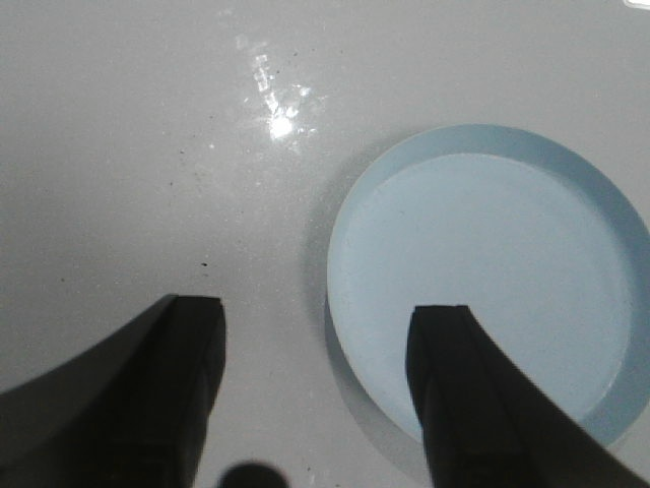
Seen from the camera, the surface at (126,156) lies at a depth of 29.5 centimeters.
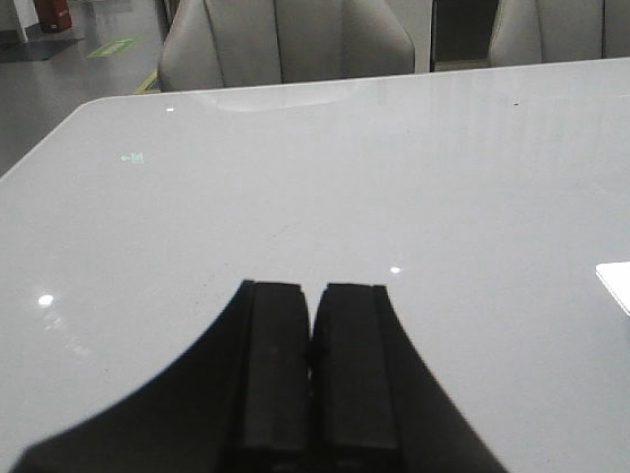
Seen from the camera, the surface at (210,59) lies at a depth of 105.0 centimeters.
